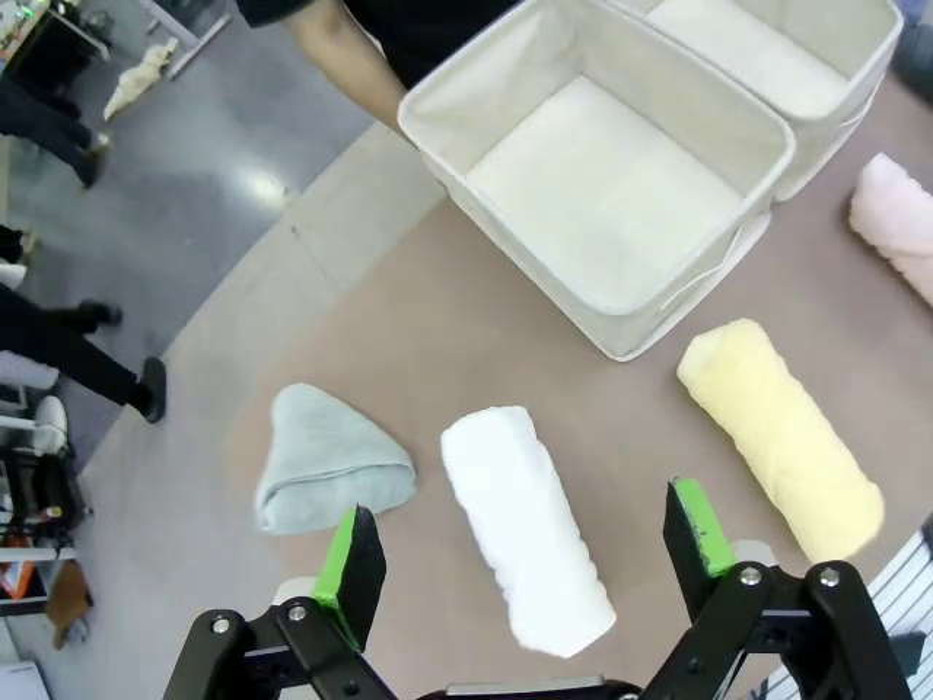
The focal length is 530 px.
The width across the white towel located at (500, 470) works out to 8 centimetres.
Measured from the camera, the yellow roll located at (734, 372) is 37 centimetres away.
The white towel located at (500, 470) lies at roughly 42 centimetres from the camera.
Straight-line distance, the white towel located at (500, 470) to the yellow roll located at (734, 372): 20 centimetres.
